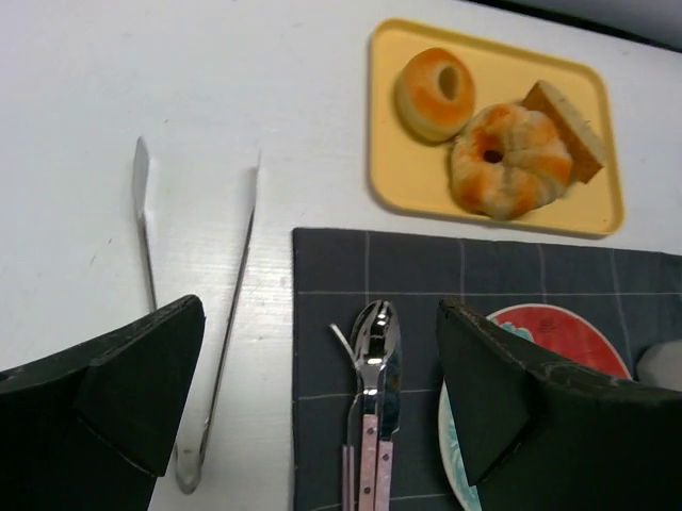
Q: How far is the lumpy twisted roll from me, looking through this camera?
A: 394 millimetres.
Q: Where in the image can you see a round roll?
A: [435, 94]
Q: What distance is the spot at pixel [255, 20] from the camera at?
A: 420 millimetres.
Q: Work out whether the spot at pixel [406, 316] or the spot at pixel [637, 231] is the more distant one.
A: The spot at pixel [637, 231].
